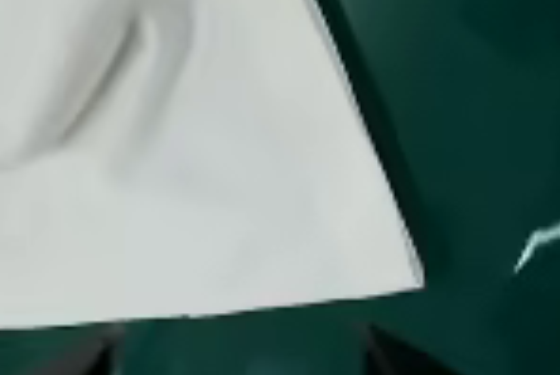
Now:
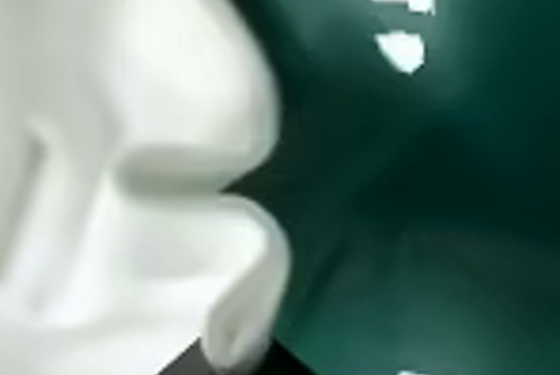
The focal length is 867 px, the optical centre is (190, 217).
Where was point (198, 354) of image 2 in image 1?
on the gripper
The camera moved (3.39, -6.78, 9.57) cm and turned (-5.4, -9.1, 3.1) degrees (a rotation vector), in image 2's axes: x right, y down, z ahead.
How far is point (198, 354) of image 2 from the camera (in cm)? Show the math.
Same point in image 1: it moves with the camera, so can't triangulate
Estimated depth ≈ 14.8 cm
